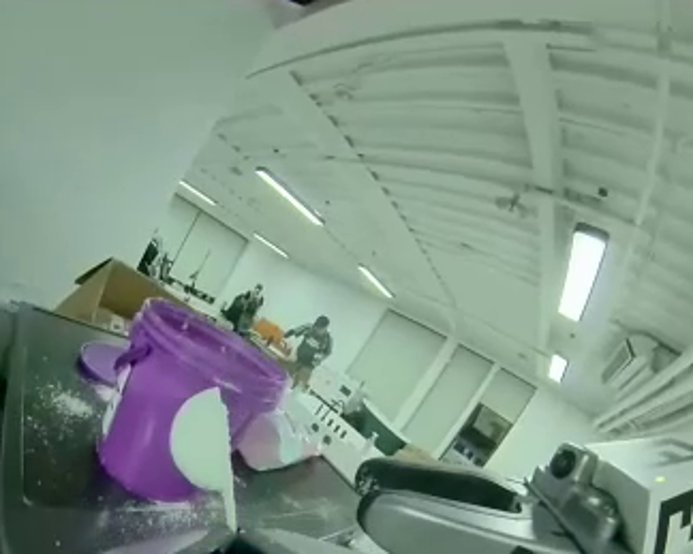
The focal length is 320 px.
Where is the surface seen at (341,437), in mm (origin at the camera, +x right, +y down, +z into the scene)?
(18, 1513, 2921)

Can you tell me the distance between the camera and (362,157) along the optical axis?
3101mm

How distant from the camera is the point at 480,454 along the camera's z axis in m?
4.752

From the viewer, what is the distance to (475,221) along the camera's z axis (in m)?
3.001

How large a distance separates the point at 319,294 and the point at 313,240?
926mm

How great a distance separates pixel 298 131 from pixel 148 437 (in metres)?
3.302

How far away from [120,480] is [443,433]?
558.3cm

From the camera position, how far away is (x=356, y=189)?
353.1cm

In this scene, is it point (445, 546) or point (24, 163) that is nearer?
point (445, 546)

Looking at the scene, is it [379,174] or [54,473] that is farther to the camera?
[379,174]

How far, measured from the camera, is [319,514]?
0.394m

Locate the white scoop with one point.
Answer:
(193, 441)

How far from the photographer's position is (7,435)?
153mm

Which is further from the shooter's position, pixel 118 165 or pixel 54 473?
pixel 118 165

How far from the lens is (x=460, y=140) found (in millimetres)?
2270

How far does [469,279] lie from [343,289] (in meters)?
2.208

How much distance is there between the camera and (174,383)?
21.7 cm

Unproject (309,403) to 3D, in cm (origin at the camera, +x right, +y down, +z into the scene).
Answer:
(-35.3, 134.5, 333.6)
